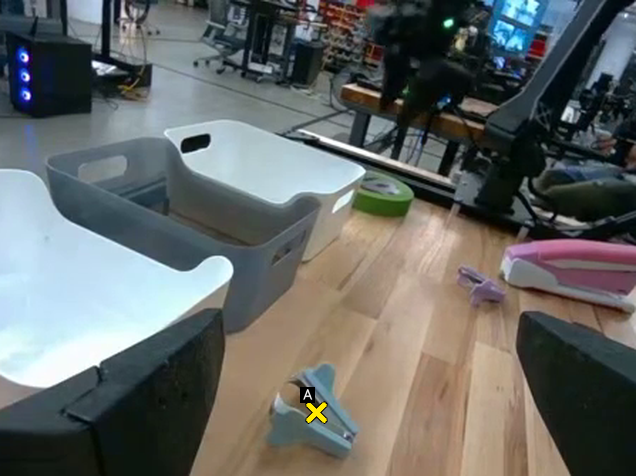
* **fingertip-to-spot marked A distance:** 20 centimetres
